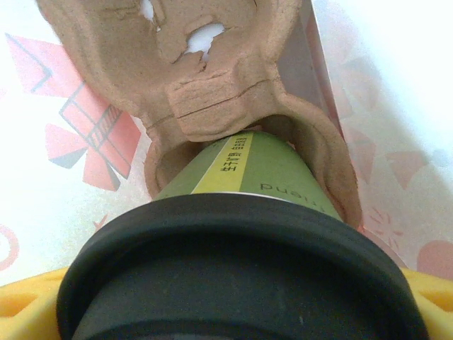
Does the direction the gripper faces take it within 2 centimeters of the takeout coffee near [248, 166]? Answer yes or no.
no
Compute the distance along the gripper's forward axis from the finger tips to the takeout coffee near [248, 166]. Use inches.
0.8 inches in the pointing direction.
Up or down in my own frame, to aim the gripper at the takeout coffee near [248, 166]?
To aim directly at the takeout coffee near [248, 166], the end effector must shift, in its own frame, up.
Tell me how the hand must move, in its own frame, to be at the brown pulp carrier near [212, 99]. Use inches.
It's 0.3 inches left, 1.7 inches up and 2.9 inches forward in the gripper's frame.
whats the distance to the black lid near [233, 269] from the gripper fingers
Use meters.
The black lid near [233, 269] is 0.039 meters away.
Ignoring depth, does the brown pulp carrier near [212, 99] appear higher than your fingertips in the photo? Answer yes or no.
Yes.
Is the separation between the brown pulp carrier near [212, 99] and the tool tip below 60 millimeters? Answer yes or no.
no
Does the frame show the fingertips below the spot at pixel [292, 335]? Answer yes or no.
No.
